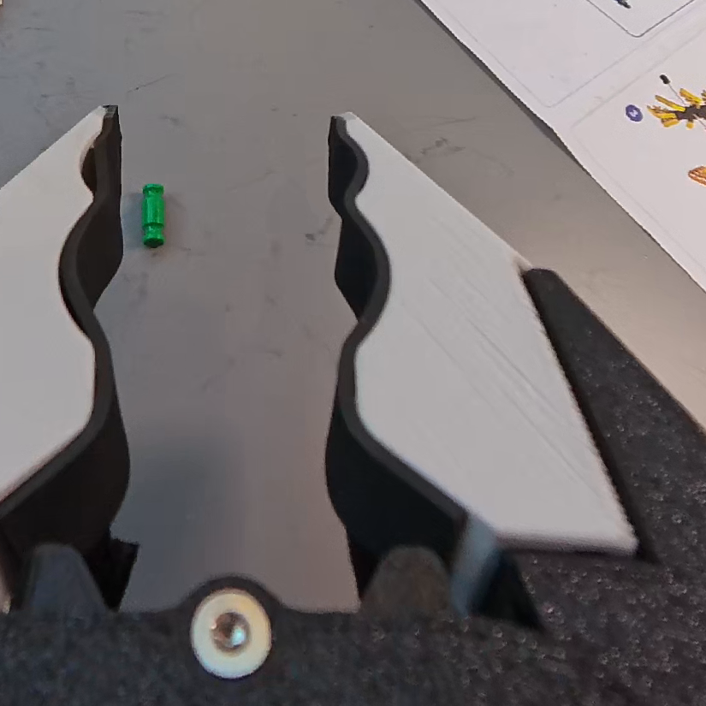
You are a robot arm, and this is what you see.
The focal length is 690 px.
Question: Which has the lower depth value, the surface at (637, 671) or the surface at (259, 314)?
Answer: the surface at (637, 671)

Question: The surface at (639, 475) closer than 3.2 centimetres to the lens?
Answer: nope

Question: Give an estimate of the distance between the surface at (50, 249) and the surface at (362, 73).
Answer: around 16.1 centimetres

